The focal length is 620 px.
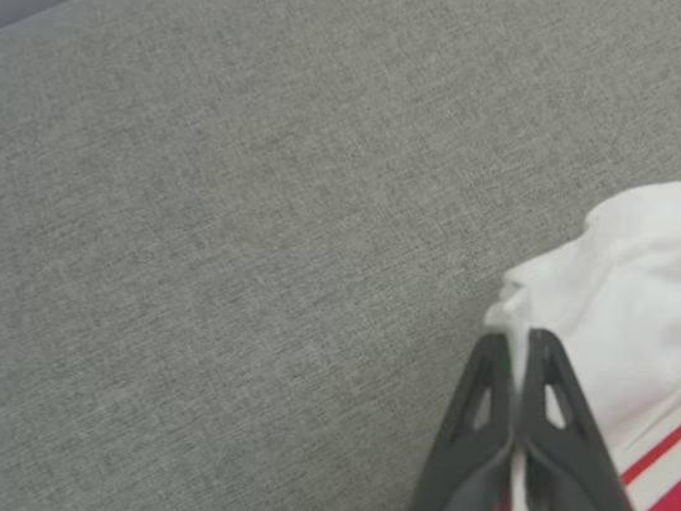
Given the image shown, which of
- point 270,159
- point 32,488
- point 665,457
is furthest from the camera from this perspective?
point 270,159

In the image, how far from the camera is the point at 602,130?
0.207 meters

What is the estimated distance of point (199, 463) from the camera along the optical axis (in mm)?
187

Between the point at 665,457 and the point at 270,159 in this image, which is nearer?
the point at 665,457

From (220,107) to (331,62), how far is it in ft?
0.137

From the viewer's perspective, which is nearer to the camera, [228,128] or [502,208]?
[502,208]

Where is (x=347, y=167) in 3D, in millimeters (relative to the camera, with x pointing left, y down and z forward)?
(-3, -30, 215)

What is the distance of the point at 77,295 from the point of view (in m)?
0.212

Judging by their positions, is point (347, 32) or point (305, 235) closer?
point (305, 235)

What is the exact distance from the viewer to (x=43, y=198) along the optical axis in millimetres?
228

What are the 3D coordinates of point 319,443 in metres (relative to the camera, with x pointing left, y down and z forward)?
(0.006, 0.055, 0.184)

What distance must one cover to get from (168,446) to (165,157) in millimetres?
95

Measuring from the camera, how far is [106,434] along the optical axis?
0.194m

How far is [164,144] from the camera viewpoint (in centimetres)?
22.9

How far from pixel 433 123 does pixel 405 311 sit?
0.069 meters

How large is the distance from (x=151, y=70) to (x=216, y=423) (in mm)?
129

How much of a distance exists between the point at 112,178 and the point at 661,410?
0.190m

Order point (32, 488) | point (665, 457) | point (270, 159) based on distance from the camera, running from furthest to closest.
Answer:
point (270, 159)
point (32, 488)
point (665, 457)

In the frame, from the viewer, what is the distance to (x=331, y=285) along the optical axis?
20.0cm

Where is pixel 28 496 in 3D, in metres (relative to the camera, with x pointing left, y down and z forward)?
(0.086, 0.068, 0.192)

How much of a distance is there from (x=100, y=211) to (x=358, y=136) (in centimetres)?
8.6

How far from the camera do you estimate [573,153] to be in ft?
0.673

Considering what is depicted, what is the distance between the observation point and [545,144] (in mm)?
208
